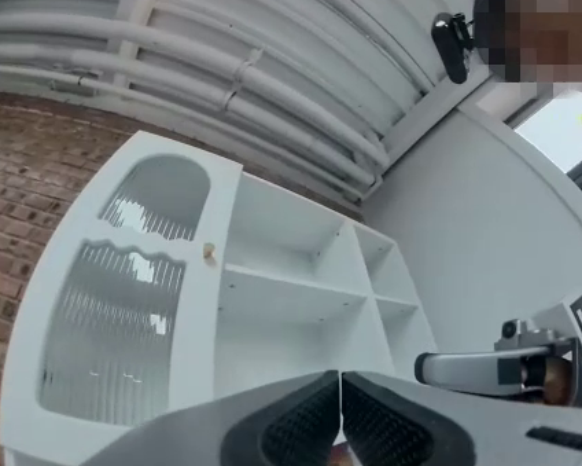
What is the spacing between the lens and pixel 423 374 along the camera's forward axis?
108 mm

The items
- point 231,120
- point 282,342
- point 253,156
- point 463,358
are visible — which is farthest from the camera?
point 253,156

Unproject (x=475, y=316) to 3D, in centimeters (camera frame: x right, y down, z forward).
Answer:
(82.0, 35.3, 64.0)

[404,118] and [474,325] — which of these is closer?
[474,325]

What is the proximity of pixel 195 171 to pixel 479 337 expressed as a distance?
1.224 metres

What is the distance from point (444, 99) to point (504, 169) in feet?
2.220

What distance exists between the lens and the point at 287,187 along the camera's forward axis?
1.316m

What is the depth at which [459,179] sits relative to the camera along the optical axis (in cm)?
94.6

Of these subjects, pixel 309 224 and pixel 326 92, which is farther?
pixel 326 92

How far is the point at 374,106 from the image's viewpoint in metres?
1.352

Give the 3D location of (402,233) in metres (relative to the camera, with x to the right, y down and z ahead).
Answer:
(0.708, -0.020, 1.205)

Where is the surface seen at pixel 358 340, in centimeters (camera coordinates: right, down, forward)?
(18.2, 29.9, 50.3)

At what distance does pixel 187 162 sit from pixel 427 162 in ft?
4.483

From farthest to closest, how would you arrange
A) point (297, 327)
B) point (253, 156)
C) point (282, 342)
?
point (253, 156) > point (297, 327) > point (282, 342)

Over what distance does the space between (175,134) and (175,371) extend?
4.039 ft

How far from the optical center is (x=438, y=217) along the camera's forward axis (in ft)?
3.279

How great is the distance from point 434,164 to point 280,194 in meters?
1.104

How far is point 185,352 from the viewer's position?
254mm

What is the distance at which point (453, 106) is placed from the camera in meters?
1.075

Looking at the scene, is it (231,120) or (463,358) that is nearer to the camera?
(463,358)

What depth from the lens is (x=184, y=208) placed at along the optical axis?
66.9 centimetres

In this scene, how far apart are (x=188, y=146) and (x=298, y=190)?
0.879 metres

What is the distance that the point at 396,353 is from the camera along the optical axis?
2.078 ft
